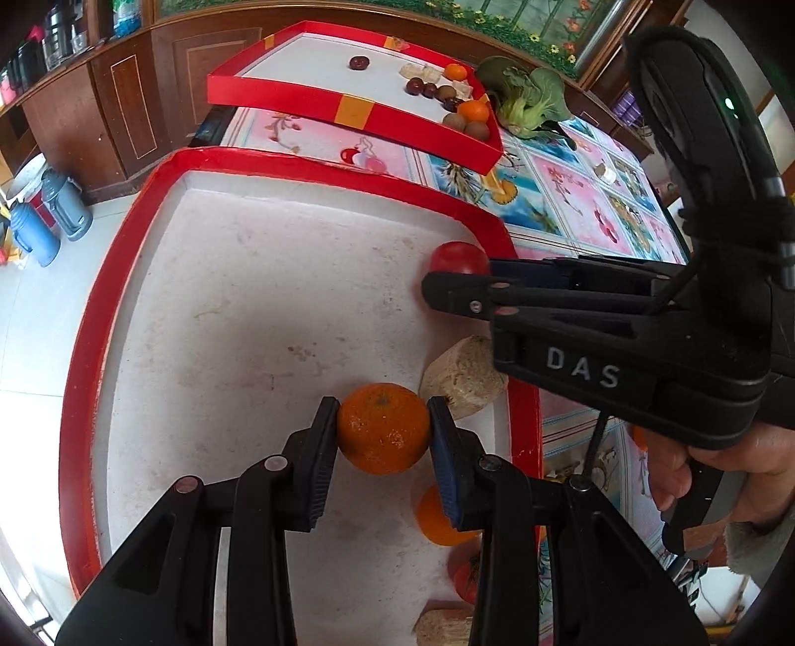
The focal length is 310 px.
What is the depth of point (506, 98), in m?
0.27
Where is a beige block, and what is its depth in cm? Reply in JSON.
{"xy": [465, 375], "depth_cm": 12.5}
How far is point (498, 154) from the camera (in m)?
0.21
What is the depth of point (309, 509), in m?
0.06
